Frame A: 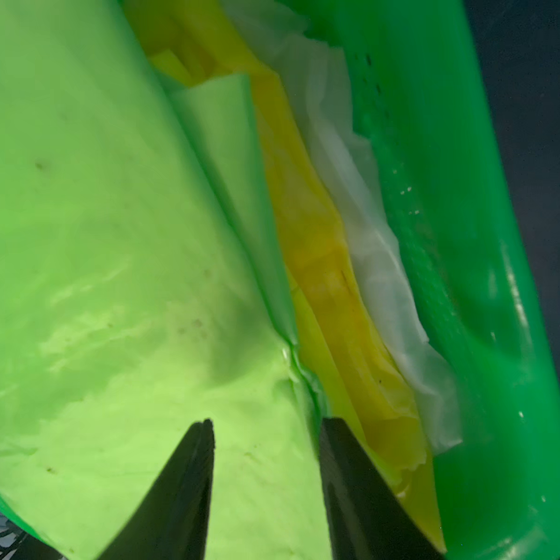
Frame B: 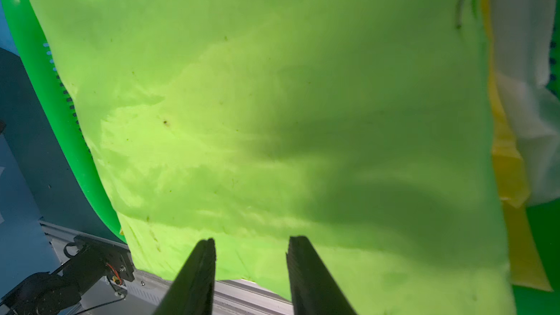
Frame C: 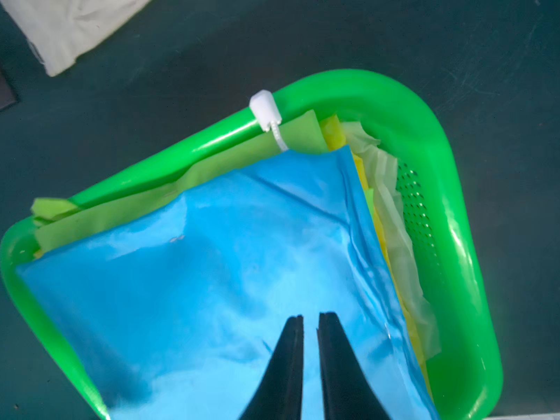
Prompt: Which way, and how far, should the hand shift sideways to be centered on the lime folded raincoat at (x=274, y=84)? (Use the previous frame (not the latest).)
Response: Roughly 0.6 cm to the right for the lime folded raincoat at (x=274, y=84).

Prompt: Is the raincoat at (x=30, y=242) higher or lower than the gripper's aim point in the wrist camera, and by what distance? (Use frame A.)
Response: 5.4 cm up.

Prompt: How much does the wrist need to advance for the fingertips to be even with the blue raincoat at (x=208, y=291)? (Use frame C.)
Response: 4.2 cm from the fingertips.

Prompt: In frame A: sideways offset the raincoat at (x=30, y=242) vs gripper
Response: My estimate is 7.1 cm to the left.

